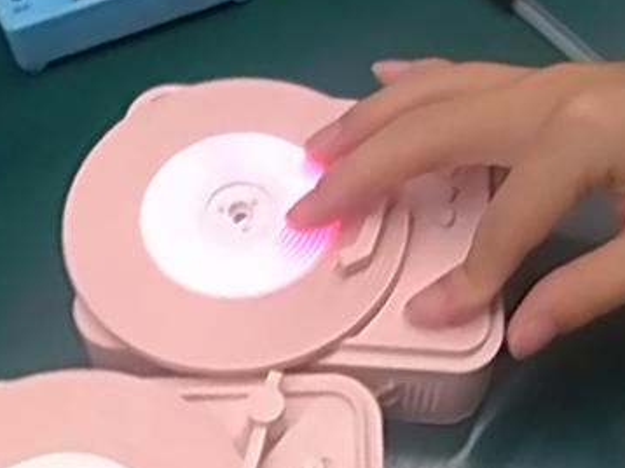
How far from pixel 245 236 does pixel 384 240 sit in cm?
4.3

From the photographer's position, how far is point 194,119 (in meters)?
0.328

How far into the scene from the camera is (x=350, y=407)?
284mm

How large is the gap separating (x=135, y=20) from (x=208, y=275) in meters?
0.146

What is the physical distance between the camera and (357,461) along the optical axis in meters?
0.277

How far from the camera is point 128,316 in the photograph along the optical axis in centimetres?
29.1

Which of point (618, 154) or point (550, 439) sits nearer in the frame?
point (618, 154)

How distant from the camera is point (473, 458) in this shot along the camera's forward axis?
31.9 centimetres

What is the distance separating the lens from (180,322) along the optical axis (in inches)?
11.42

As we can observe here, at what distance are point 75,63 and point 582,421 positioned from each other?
0.773 feet

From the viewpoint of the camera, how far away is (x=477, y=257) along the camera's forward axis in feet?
0.933

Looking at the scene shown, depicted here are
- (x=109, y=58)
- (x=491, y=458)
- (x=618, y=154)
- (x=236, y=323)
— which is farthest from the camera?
(x=109, y=58)

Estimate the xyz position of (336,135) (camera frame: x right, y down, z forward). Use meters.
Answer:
(0.007, -0.031, 0.307)

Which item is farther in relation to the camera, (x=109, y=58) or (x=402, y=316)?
(x=109, y=58)

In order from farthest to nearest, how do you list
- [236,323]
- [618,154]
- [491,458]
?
[491,458]
[236,323]
[618,154]

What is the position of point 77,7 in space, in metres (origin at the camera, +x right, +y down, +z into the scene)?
(-0.089, -0.086, 0.381)

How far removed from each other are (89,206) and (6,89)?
0.109 m

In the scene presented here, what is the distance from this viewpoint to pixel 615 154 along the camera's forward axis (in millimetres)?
260

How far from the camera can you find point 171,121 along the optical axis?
0.329 metres

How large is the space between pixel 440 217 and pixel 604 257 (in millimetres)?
58

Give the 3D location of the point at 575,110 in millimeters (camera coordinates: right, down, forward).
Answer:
(71, -33, 261)

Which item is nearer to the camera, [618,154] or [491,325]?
[618,154]

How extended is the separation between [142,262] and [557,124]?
0.127 metres
